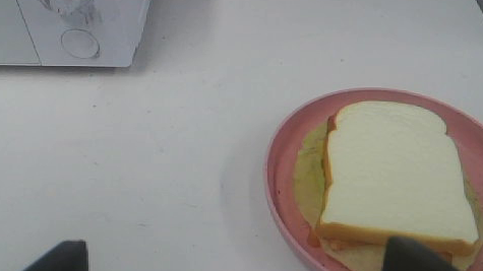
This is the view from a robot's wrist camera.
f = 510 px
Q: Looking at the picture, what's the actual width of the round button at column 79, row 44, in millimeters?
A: 36 millimetres.
